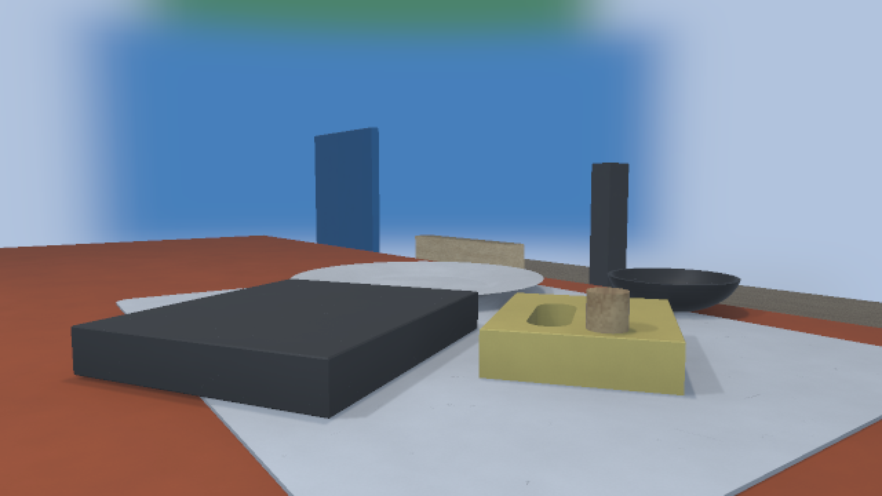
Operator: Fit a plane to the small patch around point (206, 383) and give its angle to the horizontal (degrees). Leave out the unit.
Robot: 90
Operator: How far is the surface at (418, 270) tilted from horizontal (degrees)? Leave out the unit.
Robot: 10
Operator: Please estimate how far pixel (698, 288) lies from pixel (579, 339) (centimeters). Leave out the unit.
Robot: 20.5
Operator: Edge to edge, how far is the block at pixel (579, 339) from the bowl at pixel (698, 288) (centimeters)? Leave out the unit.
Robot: 6.9
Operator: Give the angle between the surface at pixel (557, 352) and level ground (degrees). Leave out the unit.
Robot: 90
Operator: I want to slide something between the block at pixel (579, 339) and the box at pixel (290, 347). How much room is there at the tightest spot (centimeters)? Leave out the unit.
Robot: 2.6
